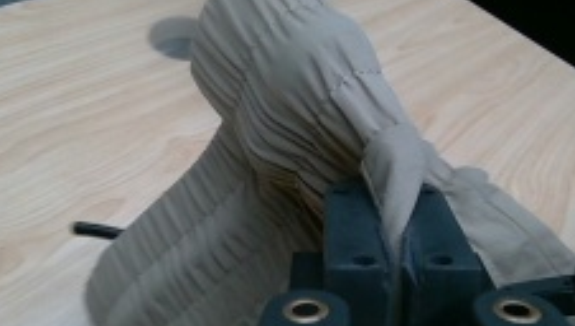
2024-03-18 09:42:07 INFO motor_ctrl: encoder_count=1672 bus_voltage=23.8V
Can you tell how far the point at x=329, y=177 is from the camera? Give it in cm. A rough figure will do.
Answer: 12 cm
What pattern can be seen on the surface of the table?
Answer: Light wood grain
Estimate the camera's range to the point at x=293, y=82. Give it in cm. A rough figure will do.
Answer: 12 cm
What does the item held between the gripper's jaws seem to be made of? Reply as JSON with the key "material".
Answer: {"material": "fabric"}
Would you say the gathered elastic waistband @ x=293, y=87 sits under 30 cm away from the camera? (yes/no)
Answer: yes
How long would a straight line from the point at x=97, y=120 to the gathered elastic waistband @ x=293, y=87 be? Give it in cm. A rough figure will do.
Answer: 23 cm
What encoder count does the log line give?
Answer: The log line gives an encoder count of 1672.
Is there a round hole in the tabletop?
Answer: Yes, near the top left.
